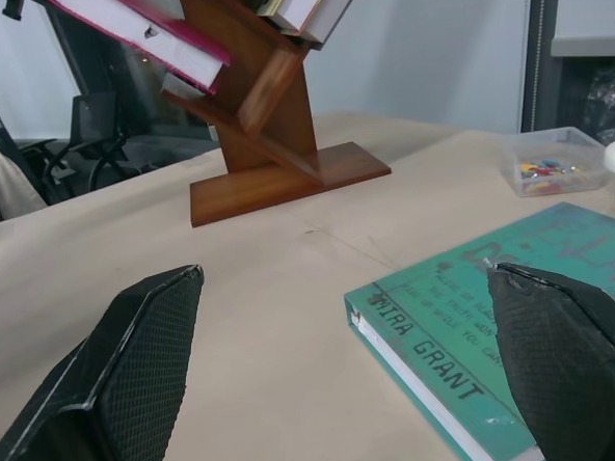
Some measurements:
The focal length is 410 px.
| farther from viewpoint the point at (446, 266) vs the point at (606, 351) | the point at (446, 266) |
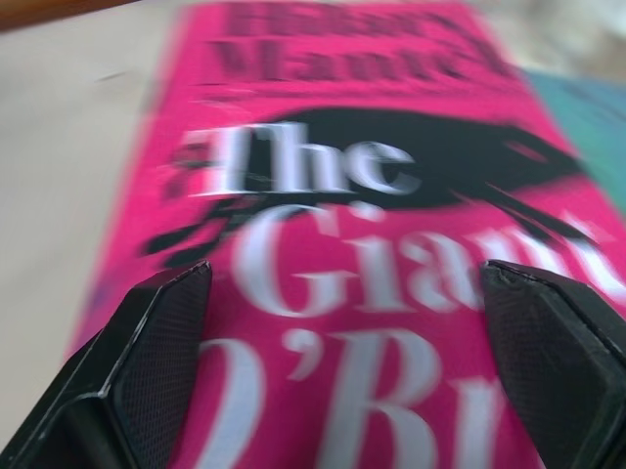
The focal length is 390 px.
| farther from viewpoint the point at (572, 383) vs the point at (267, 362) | the point at (267, 362) |
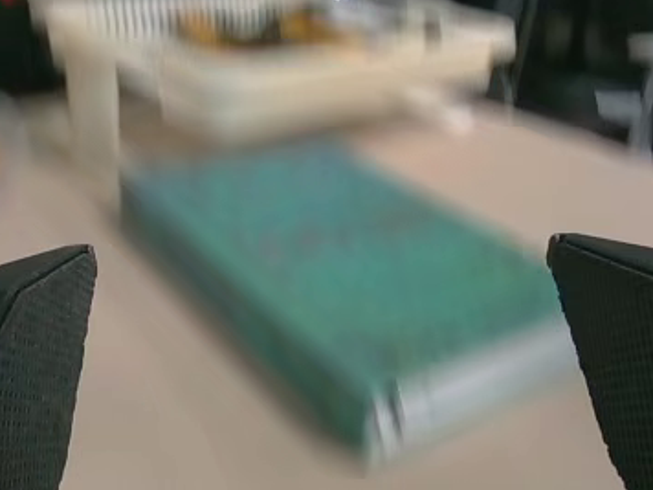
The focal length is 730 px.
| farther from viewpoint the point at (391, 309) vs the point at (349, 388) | the point at (391, 309) |
